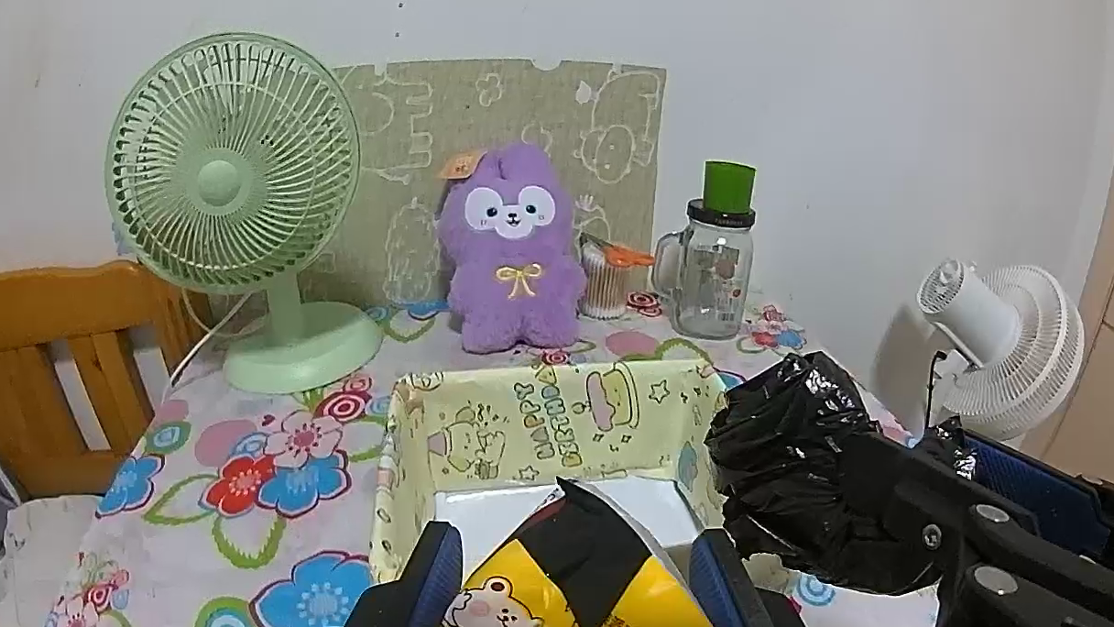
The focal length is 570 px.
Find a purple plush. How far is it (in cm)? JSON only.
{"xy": [518, 286], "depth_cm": 53.3}
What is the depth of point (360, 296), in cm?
64.1
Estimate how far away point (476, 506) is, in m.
0.35
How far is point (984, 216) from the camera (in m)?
0.76
